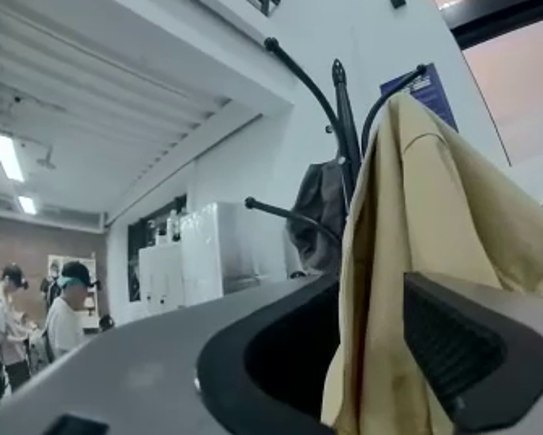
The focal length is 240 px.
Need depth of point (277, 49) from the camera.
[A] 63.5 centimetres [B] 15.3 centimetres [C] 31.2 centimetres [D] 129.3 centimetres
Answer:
C
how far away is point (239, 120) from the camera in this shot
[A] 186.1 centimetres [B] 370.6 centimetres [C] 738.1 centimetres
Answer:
A
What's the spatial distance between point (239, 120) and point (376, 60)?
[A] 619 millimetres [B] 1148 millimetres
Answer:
B
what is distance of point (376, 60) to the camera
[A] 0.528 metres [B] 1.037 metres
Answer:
B
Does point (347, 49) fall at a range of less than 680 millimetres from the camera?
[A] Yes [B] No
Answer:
B
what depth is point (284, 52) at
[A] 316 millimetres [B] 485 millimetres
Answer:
A
